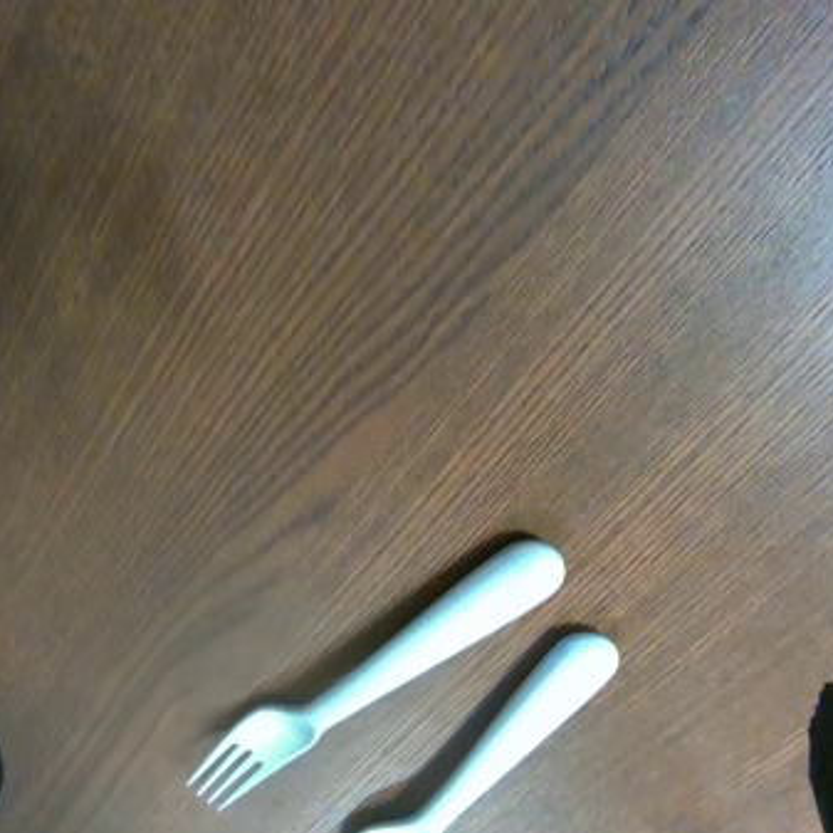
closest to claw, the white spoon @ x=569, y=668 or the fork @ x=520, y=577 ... The fork.
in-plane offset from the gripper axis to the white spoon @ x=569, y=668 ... Right: 6.0 cm and down: 10.5 cm.
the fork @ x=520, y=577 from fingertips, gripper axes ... Right: 4.1 cm, down: 6.8 cm and forward: 13.5 cm.
